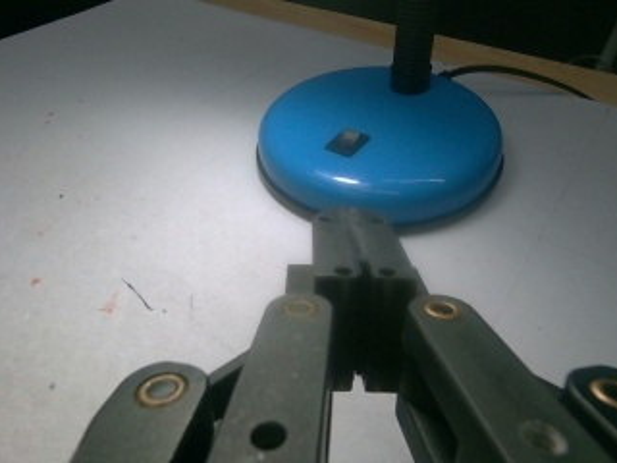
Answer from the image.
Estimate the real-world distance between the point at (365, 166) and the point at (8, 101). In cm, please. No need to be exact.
30
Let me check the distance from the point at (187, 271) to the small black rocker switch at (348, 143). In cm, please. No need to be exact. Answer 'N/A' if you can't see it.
10
